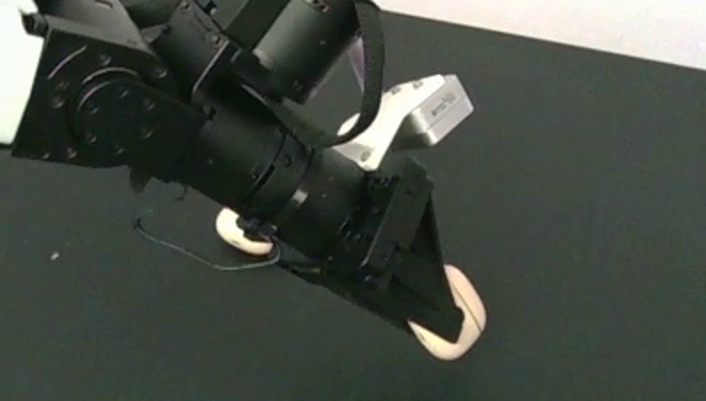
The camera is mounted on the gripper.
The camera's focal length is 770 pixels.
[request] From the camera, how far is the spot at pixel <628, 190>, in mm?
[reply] Around 584 millimetres
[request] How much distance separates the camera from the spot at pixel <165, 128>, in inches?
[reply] Around 12.5 inches
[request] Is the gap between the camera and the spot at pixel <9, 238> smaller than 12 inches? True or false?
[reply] False
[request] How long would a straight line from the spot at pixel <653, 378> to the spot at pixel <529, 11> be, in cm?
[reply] Around 37.8 centimetres
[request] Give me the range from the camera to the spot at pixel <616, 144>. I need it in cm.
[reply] Around 62.1 centimetres
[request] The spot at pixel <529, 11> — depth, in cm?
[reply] Around 72.7 centimetres
